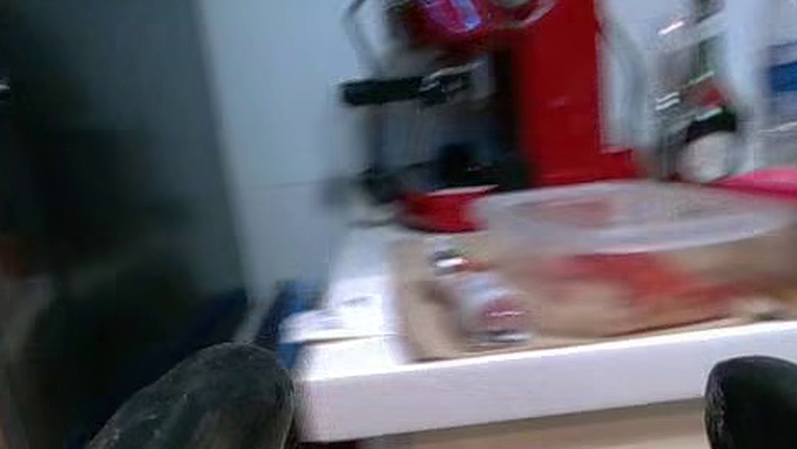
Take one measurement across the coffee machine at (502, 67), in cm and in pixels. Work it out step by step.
Actual size: about 29.1 cm
Opposite edges: (344, 100), (606, 46)
Size in the image = sqrt((606 - 344)^2 + (100 - 46)^2) = 268 px
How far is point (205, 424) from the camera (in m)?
0.07
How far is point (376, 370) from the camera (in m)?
0.35
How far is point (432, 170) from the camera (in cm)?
83.0
